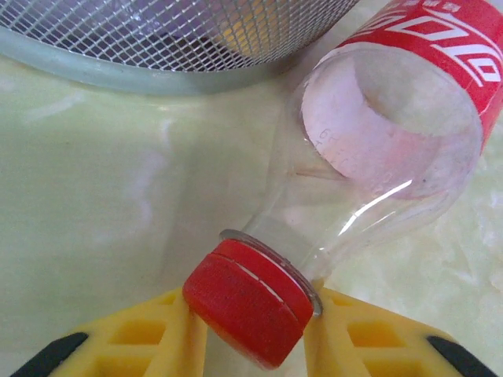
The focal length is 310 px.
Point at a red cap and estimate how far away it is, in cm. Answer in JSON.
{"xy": [244, 294], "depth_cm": 6.8}
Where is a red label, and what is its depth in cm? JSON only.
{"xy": [457, 34], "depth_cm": 9.0}
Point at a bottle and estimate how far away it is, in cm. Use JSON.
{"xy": [387, 126], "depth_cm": 9.2}
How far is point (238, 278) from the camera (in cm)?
6.9
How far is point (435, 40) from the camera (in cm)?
9.0
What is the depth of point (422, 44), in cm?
9.0
